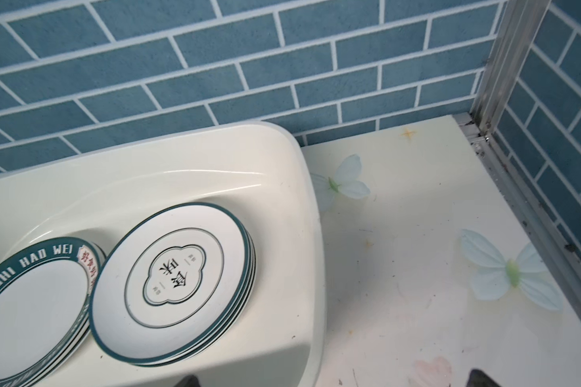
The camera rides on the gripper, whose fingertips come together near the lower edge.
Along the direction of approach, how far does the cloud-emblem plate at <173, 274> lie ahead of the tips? The cloud-emblem plate at <173, 274>: 20.4 centimetres.
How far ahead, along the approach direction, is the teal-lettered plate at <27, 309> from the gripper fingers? Close to 18.6 centimetres.
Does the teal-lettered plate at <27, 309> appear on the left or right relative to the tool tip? Left, no doubt.
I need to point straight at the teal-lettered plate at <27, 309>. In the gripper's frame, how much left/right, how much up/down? Shift 36.6 centimetres to the left and 14.0 centimetres down.
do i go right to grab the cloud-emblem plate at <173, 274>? No.
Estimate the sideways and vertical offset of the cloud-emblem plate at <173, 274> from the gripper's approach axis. In the gripper frame, pointing the fingers straight at the cloud-emblem plate at <173, 274> calls for a shift of 18.6 centimetres to the left and 10.4 centimetres down.
